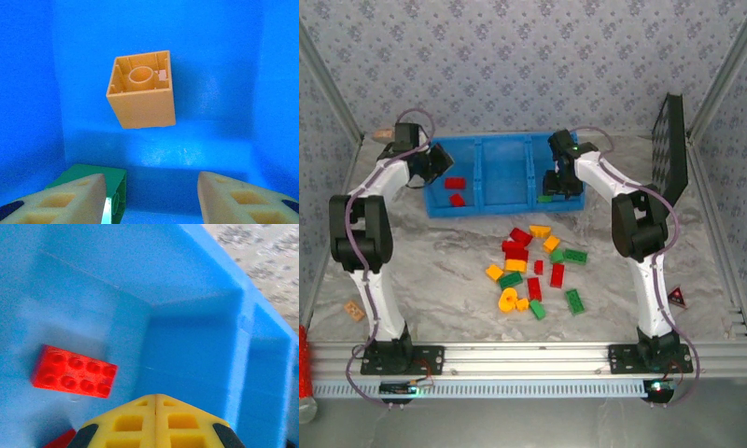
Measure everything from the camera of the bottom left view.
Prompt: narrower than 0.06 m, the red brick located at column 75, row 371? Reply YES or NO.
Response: YES.

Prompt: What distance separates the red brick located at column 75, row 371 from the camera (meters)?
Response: 0.149 m.

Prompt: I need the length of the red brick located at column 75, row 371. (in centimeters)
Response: 6.5 cm.

